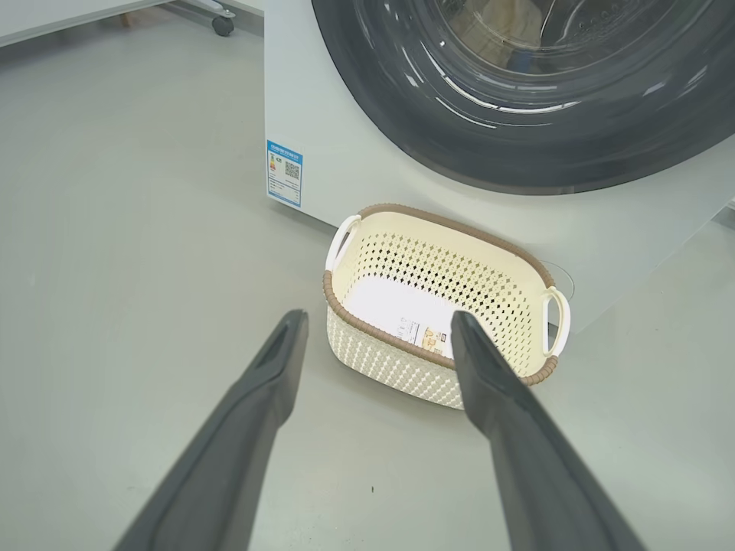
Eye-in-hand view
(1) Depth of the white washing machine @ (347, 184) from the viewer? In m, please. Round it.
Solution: About 0.56 m
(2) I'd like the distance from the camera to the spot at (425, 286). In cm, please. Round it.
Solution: About 59 cm
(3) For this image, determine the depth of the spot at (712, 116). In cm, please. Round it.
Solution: About 29 cm
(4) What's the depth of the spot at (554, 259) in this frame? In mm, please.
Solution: About 495 mm
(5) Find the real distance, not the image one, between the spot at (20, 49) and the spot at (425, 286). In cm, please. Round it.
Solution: About 116 cm
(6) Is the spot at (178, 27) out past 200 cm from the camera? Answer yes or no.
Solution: No
